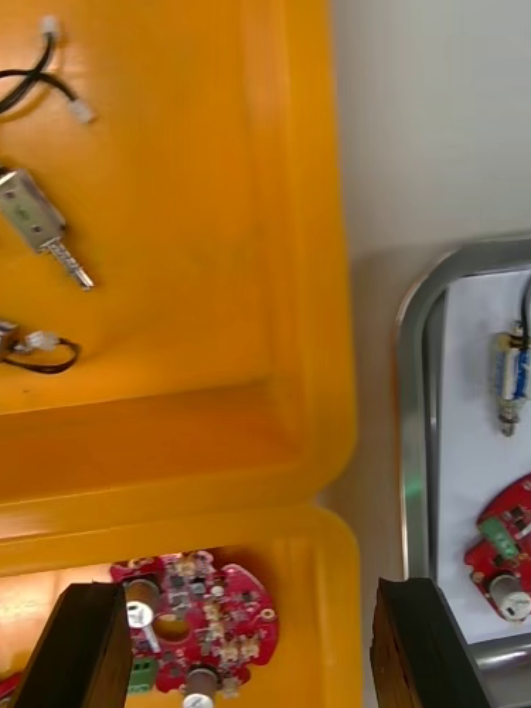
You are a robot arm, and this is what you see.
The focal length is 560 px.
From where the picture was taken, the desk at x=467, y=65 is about 22.1 cm away.
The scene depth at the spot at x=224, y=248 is 23.1 cm.
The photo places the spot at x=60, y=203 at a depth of 21.8 cm.
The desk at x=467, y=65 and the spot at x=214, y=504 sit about 19.8 cm from each other.
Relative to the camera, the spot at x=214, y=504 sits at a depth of 19.6 cm.
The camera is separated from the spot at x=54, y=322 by 23.4 cm.
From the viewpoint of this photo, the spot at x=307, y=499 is 19.9 cm away.
